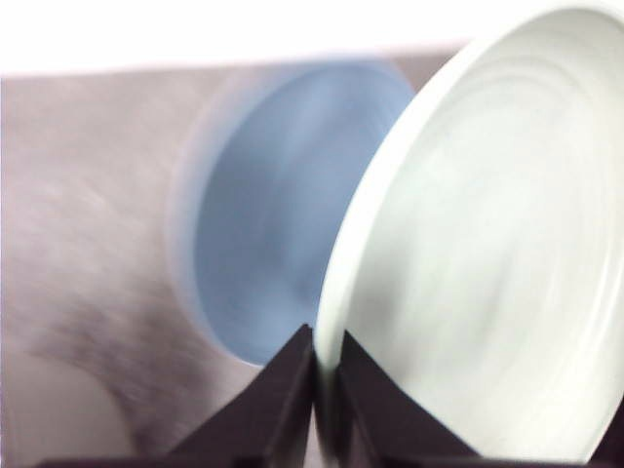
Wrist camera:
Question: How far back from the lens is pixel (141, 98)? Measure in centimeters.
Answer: Around 57.8 cm.

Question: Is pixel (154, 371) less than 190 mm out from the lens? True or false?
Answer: false

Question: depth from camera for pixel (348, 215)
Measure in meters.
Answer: Roughly 0.099 m from the viewpoint.

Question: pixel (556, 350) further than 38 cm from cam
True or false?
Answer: false

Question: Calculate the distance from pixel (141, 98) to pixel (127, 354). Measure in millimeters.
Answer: Somewhere around 335 mm.

